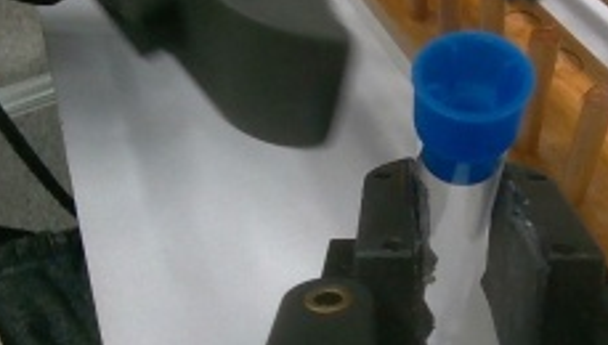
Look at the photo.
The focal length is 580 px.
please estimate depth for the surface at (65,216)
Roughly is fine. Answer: 1.08 metres
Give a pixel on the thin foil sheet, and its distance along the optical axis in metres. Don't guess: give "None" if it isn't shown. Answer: None
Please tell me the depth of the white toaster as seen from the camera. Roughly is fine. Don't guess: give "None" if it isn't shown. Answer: None
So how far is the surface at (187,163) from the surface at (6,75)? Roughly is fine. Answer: 1.23 metres
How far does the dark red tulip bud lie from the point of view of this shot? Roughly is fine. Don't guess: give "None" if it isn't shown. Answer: None
